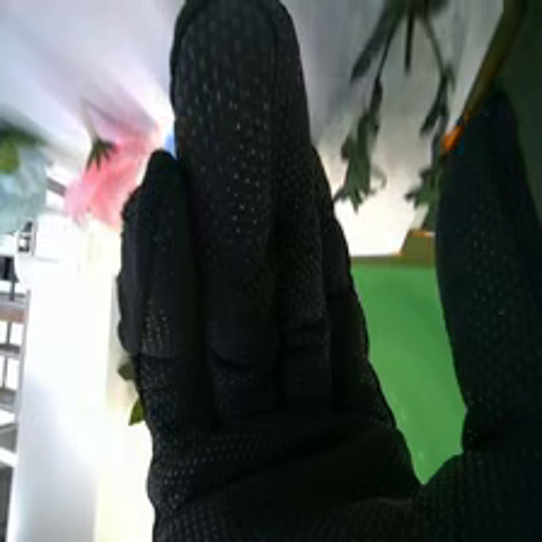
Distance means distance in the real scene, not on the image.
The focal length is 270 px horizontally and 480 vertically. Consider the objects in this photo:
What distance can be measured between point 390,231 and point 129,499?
3.51 m

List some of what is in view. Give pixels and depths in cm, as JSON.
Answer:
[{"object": "pink flower", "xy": [107, 175], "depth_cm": 14.4}]

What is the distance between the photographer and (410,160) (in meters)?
0.15

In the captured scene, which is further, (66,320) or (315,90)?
(66,320)

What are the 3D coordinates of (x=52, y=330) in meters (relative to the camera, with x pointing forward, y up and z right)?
(2.867, -0.364, -2.346)

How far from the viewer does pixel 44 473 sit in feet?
9.01

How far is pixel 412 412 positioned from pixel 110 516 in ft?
9.86

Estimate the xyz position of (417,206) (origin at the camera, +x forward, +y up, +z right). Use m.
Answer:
(0.199, 0.026, 0.105)

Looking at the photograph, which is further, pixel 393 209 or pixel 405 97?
pixel 393 209

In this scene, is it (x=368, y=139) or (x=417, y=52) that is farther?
(x=368, y=139)

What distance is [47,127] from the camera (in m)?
0.16

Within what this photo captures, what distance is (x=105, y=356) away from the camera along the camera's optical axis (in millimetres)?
2741

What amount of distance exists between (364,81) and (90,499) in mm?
3380

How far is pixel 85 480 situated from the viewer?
8.742 ft

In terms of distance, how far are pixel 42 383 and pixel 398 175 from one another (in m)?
3.72

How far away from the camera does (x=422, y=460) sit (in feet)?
3.46

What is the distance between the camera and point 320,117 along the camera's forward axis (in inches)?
5.17

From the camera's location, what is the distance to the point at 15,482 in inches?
110.32
